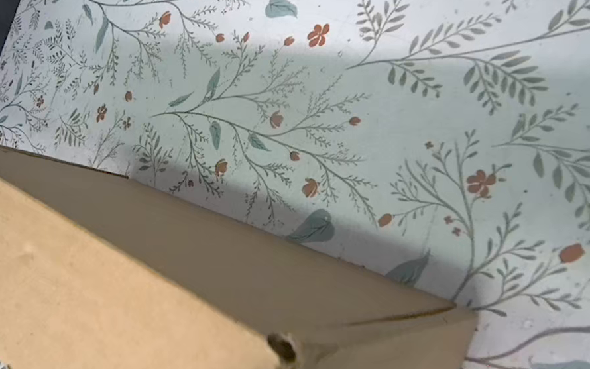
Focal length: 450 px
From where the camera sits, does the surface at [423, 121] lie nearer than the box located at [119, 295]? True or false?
False.
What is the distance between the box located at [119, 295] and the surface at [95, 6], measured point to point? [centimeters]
45.1
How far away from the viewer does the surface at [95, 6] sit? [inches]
18.6
